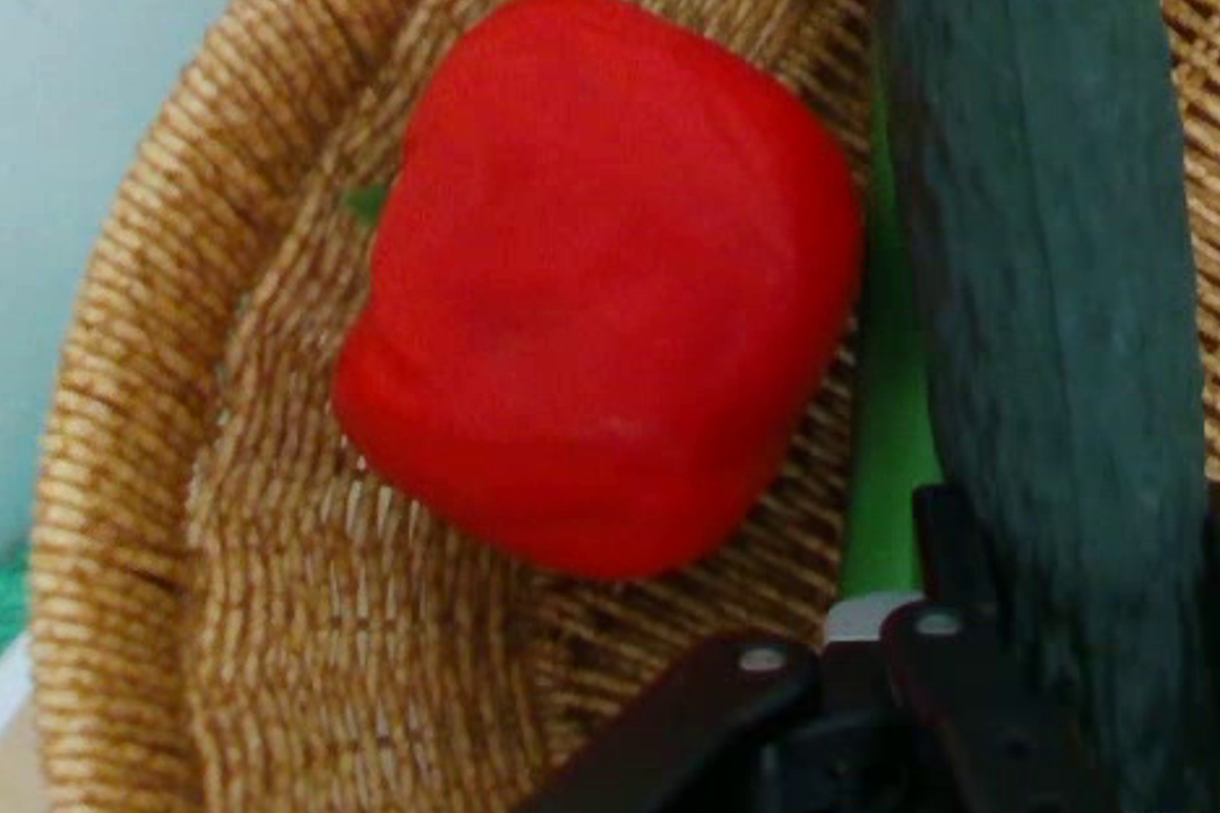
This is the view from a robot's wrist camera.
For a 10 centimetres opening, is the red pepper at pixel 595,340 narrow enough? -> yes
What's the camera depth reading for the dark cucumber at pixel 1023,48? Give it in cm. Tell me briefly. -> Depth: 17.6 centimetres.
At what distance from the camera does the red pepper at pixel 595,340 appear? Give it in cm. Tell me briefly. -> Depth: 19.9 centimetres.
